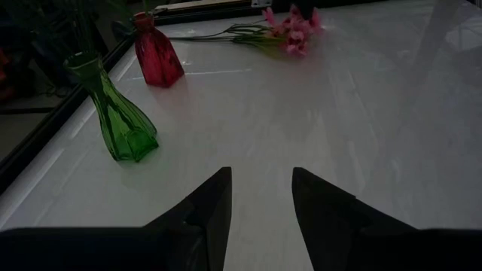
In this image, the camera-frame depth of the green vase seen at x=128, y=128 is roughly 0.288 meters.
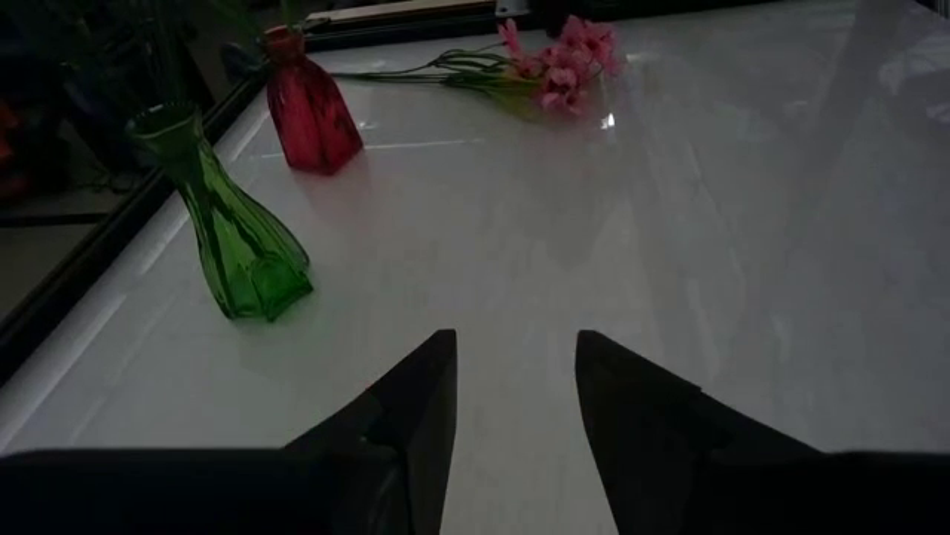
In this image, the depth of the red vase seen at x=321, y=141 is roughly 0.398 meters.
